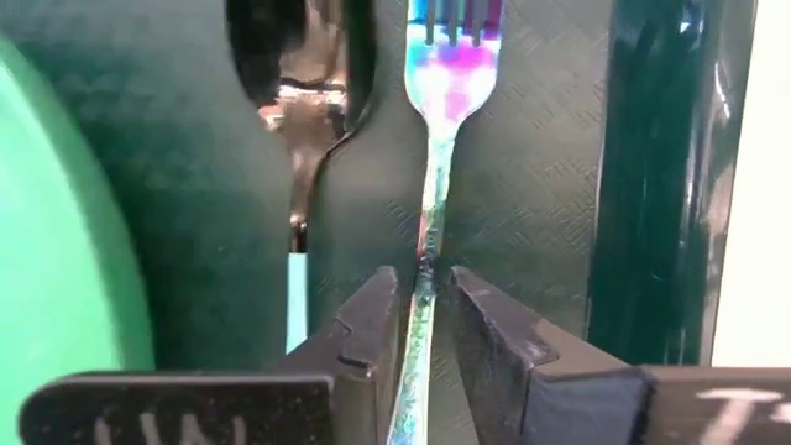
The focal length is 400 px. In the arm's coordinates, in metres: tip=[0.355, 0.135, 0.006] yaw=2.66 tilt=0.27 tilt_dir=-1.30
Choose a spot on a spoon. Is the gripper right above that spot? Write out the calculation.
Spoon: pixel (303, 74)
Spot straight below the gripper: (434, 282)
Gap right in the picture: about -0.037 m
Gap up in the picture: about 0.057 m
Picture right, in the arm's axes = (cos(yaw), sin(yaw)) = (cos(2.66), sin(2.66)) = (-0.886, 0.463)
Picture up, in the arm's axes = (-sin(yaw), cos(yaw)) = (-0.463, -0.886)
Move = gap right * picture right + gap up * picture up = -0.037 * (-0.886, 0.463) + 0.057 * (-0.463, -0.886) = (0.006, -0.068) m
New position = tip + move = (0.355, 0.135) + (0.006, -0.068) = (0.361, 0.067) m
Length of the move = sqrt(0.006^2 + (-0.068)^2) = 0.068 m
Lined up (within 0.02 m)? 0.068 >= 0.02, so no
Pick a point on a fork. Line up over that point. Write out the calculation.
Fork: pixel (445, 74)
Spot straight below the gripper: (434, 282)
Gap right in the picture: about 0.002 m
Gap up in the picture: about 0.056 m
Picture right, in the arm's axes = (cos(yaw), sin(yaw)) = (cos(2.66), sin(2.66)) = (-0.886, 0.463)
Picture up, in the arm's axes = (-sin(yaw), cos(yaw)) = (-0.463, -0.886)
Move = gap right * picture right + gap up * picture up = 0.002 * (-0.886, 0.463) + 0.056 * (-0.463, -0.886) = (-0.028, -0.049) m
New position = tip + move = (0.355, 0.135) + (-0.028, -0.049) = (0.327, 0.086) m
Length of the move = sqrt((-0.028)^2 + (-0.049)^2) = 0.056 m
Lined up already (within 0.02 m)? 0.056 >= 0.02, so no
